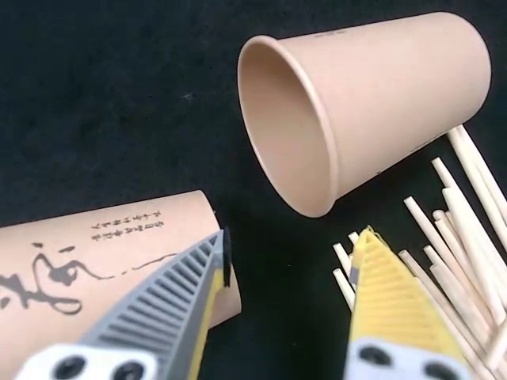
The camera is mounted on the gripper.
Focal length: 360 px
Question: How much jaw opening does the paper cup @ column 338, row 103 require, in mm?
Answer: Something like 54 millimeters.

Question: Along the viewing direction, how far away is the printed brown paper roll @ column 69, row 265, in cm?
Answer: The depth is 10.7 centimeters.

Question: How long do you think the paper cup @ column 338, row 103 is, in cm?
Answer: It's 9.9 centimeters long.

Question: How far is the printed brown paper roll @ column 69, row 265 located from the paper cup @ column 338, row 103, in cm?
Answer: About 9.4 centimeters, straight-line.

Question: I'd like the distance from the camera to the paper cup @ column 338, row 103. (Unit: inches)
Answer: Roughly 4.3 inches.

